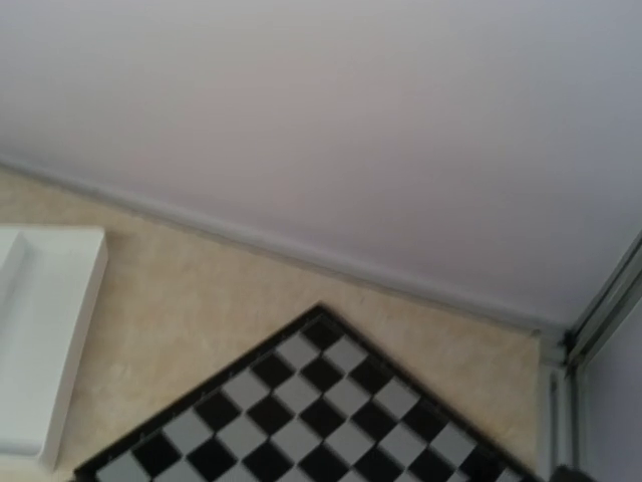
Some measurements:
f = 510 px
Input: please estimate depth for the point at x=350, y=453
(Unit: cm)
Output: Maybe 40.6 centimeters.
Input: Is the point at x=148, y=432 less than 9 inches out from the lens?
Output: No.
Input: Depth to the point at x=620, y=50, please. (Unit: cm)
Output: About 36.7 centimeters from the camera.
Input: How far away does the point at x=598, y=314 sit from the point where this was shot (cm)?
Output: I'd say 52.4 centimeters.
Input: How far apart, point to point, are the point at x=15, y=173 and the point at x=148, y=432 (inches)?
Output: That's roughly 18.0 inches.
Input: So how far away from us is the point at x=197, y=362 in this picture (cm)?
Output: Maybe 47.3 centimeters.
